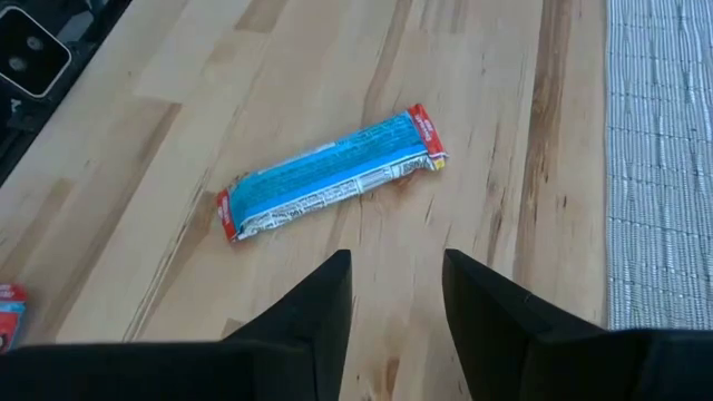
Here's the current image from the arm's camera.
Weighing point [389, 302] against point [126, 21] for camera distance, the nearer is point [389, 302].
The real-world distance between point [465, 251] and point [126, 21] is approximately 31.6 cm.
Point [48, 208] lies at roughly 22.4 cm from the camera.
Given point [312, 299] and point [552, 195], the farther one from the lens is point [552, 195].
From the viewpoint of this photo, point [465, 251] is 18.4 cm away.
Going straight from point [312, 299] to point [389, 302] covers 11.1 cm.
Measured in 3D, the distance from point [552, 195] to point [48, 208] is 30.0 cm.
